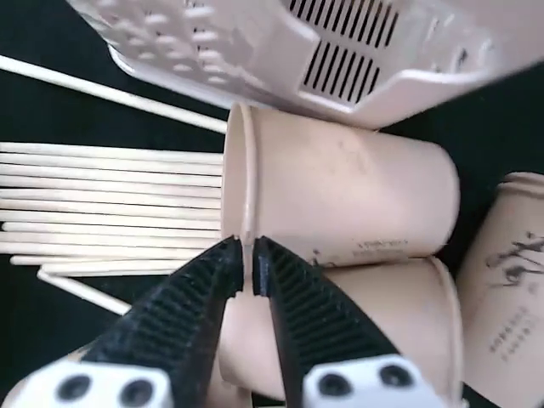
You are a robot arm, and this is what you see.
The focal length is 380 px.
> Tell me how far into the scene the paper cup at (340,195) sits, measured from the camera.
14.2 centimeters
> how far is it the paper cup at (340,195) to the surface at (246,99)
7.5 centimeters
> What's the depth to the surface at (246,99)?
18.8 centimeters
